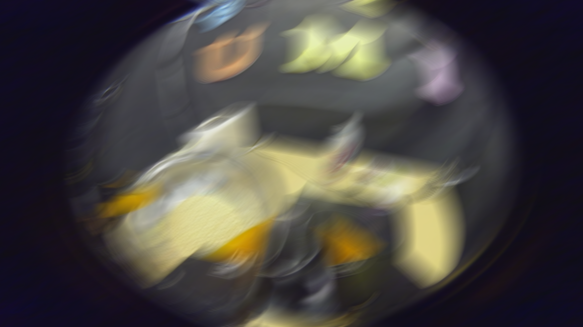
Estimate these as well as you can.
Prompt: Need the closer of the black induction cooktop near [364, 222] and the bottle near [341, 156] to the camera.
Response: The black induction cooktop

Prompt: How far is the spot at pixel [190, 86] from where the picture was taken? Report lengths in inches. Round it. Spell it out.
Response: Twenty-three inches

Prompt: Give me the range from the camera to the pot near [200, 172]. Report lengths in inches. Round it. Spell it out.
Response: Nine inches

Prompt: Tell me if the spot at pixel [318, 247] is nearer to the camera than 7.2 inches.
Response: Yes

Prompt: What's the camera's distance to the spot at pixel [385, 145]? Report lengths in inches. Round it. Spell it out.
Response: Twenty-three inches

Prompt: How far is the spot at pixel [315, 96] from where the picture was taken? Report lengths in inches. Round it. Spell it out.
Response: Twenty-two inches

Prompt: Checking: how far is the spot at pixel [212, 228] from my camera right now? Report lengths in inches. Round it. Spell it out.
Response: Seven inches

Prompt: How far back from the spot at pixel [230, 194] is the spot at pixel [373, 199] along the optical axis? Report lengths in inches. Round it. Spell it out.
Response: Five inches

